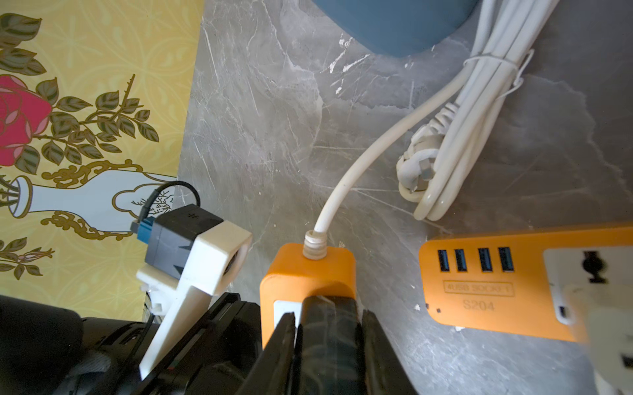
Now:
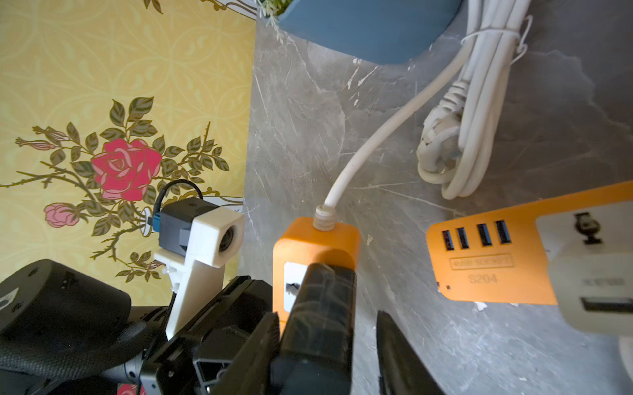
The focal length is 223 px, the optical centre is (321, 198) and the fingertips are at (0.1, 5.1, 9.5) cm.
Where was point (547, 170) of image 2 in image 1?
[541, 198]
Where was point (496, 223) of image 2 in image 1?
[499, 249]
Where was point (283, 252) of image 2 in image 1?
[272, 289]
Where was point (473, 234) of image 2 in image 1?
[473, 258]
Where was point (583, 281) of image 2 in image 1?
[626, 336]
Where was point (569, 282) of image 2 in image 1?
[612, 336]
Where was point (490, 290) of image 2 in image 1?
[485, 317]
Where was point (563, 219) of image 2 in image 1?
[572, 254]
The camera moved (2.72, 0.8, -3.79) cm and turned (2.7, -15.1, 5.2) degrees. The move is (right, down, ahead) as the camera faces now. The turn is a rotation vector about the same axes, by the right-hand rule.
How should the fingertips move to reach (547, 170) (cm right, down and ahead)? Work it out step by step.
Match in image 1: (541, 198)
Lens distortion: small
Without the rotation = (541, 198) rotated by (-2.7, 15.1, -5.2) degrees = (701, 179)
Shift in x = 701 - 547 = 154 px
Pixels from centre = 701 - 321 = 380 px
Depth = (focal length * move right - pixels from centre * move ahead) / shift = (223 * 2.72 - 380 * (-3.79)) / 154 = (606.56 - (-1440.2)) / 154 = 2046.76 / 154 = 13.3 cm
Right of the camera = (x - centre x) * depth / focal length = (547 - 321) * 13.3 / 223 = 13.5 cm
Down from the camera = (y - centre y) * depth / focal length = (170 - 198) * 13.3 / 223 = -1.7 cm
Offset = (right, down, depth) - fingertips = (13.5, -1.7, 13.3) - (0.1, 5.1, 9.5) = (13.4, -6.8, 3.8) cm
Is that point where the fingertips would close? no
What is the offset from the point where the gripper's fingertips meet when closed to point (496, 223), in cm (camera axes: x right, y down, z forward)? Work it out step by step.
Match in image 1: (499, 249)
Lens distortion: small
Without the rotation = (499, 249) rotated by (-2.7, 15.1, -5.2) degrees = (635, 254)
Shift in x = 635 - 496 = 139 px
Pixels from centre = 635 - 321 = 314 px
Depth = (focal length * move right - pixels from centre * move ahead) / shift = (223 * 2.72 - 314 * (-3.79)) / 139 = (606.56 - (-1190.06)) / 139 = 1796.62 / 139 = 12.9 cm
Right of the camera = (x - centre x) * depth / focal length = (496 - 321) * 12.9 / 223 = 10.1 cm
Down from the camera = (y - centre y) * depth / focal length = (223 - 198) * 12.9 / 223 = 1.4 cm
Offset = (right, down, depth) - fingertips = (10.1, 1.4, 12.9) - (0.1, 5.1, 9.5) = (10.0, -3.7, 3.4) cm
Is that point where the fingertips would close? no
